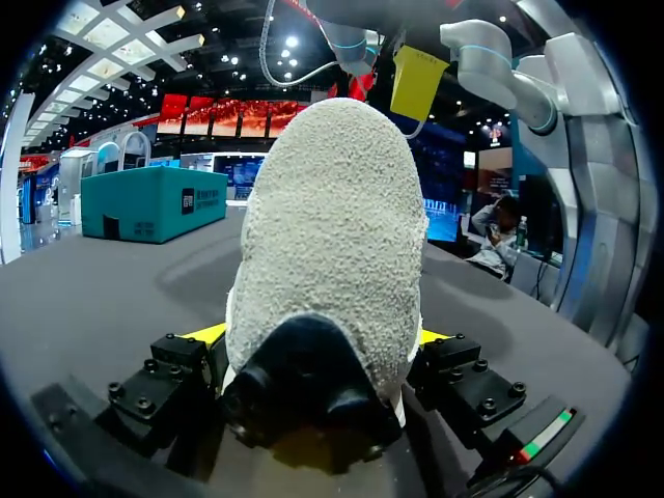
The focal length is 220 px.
Query: Is it pixel [228, 257] or pixel [439, 353] that's closer to the camera?
Result: Pixel [439, 353]
Query: Is pixel [340, 156] at a shallower depth than pixel [483, 298]? (yes/no)
Result: Yes
Query: Which one's further back, pixel [216, 77] or pixel [388, 346]?
Result: Pixel [216, 77]
Query: How far back from the lens is pixel [427, 288]? Answer in centimetres.
Result: 25.4 cm
Query: Report the point-to-point distance between pixel [388, 346] and pixel [483, 298]. Answer in centimetres.
Result: 27.3 cm
